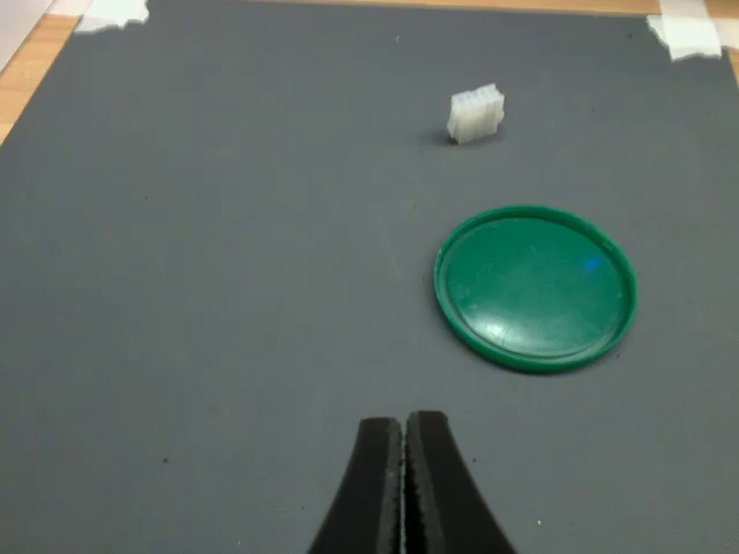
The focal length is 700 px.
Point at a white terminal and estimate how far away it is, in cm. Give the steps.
Pixel: (476, 114)
Endpoints: (447, 122), (503, 106)
Span in the image = sqrt((503 - 447)^2 + (122 - 106)^2) = 58 px
Physical span: about 3.0 cm
Depth = focal length * physical span / span in the image = 700 * 3.0 / 58 = 36.2 cm
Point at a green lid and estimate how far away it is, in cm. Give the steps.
Pixel: (534, 287)
Endpoints: (434, 289), (636, 289)
Span in the image = 636 - 434 = 202 px
Physical span: about 8.5 cm
Depth = focal length * physical span / span in the image = 700 * 8.5 / 202 = 29.5 cm
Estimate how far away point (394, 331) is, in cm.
29.6
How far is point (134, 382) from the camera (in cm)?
28.6
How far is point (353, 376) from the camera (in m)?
0.284
